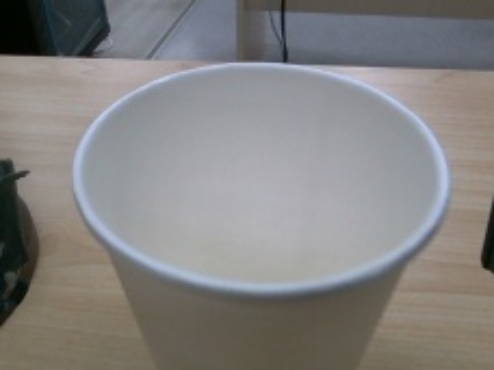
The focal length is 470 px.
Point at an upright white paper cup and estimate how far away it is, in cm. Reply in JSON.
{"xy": [261, 213], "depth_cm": 14.5}
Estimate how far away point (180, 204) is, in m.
0.135
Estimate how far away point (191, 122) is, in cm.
13.0
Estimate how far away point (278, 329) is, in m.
0.076
